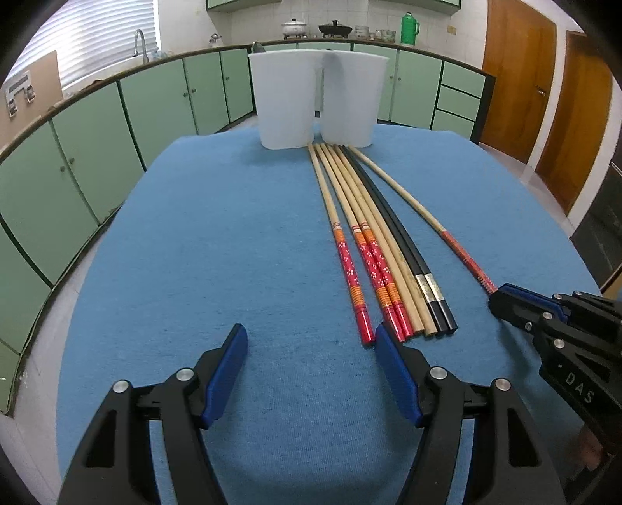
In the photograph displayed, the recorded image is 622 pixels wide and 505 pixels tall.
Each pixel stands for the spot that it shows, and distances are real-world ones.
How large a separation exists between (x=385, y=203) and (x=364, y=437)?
0.168 meters

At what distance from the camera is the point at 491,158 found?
30.5 centimetres

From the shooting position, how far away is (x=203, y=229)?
0.174 m

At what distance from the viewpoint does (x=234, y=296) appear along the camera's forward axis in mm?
137

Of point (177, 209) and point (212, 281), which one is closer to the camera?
point (212, 281)

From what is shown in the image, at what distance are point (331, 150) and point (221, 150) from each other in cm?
14.2

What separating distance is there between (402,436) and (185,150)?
391 mm

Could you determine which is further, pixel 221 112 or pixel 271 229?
pixel 221 112

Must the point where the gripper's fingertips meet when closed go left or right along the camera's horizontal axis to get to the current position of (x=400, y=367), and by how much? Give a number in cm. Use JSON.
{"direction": "right", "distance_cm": 3.5}

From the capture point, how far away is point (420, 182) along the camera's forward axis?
8.63 inches

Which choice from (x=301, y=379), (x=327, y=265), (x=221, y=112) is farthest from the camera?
(x=221, y=112)

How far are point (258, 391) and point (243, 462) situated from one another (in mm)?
39

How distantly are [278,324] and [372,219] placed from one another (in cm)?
10.1

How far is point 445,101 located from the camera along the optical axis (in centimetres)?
137.6

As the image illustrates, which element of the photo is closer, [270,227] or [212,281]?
[212,281]

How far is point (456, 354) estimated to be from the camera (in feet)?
0.362

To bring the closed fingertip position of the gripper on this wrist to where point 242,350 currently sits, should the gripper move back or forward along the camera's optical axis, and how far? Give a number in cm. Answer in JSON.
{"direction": "back", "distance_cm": 2.4}

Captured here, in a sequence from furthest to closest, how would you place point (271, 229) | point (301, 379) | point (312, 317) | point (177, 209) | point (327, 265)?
point (177, 209) → point (271, 229) → point (327, 265) → point (312, 317) → point (301, 379)

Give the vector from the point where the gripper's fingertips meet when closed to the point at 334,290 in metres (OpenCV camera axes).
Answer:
(0.014, -0.019, 0.009)

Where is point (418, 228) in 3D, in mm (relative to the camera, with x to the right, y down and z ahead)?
(85, -28, 174)

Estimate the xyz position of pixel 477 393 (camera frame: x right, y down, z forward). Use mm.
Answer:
(63, 49, 64)

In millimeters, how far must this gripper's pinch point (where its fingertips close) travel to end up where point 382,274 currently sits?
53

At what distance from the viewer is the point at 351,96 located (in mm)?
208

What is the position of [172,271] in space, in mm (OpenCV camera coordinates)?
(-98, 6, 148)

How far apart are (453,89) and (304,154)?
198.7cm

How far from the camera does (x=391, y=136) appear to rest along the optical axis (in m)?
0.301

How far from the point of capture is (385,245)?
6.05 inches
